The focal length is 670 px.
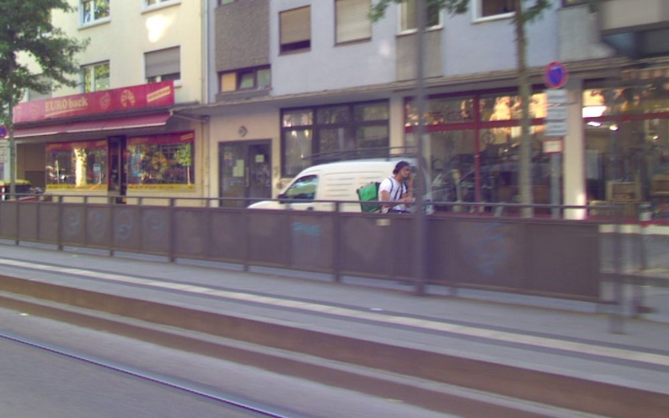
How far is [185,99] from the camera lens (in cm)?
2207

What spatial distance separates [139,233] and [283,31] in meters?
11.5

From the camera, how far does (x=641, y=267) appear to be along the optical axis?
6065 mm

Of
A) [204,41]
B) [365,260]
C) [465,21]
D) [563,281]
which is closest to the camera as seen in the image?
[563,281]

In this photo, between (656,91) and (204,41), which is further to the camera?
(204,41)

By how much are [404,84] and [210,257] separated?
827 centimetres

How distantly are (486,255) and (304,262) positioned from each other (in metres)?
2.25

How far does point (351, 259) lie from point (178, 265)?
276 centimetres

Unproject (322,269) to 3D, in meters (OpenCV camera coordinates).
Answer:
(-0.16, 0.69, 8.11)

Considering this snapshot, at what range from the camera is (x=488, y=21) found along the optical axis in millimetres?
16322

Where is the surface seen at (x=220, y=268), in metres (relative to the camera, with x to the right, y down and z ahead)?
(-1.55, 0.79, 8.98)

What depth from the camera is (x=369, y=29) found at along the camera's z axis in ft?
59.6

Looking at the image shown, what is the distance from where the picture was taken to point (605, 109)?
15.1 metres

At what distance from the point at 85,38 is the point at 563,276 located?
22988mm

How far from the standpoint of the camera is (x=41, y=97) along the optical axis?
88.2 ft

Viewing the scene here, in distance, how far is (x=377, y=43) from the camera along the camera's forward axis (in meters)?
18.0

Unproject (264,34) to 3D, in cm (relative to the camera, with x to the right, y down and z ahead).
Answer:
(-213, -517, 1998)

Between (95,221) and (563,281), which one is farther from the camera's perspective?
(95,221)

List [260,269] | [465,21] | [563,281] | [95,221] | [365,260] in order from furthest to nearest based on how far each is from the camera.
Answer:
[465,21] → [95,221] → [260,269] → [365,260] → [563,281]

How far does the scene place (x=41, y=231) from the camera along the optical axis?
37.1 ft

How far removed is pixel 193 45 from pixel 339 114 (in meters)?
6.26

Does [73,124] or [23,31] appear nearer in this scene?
[23,31]

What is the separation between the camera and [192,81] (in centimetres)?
2183
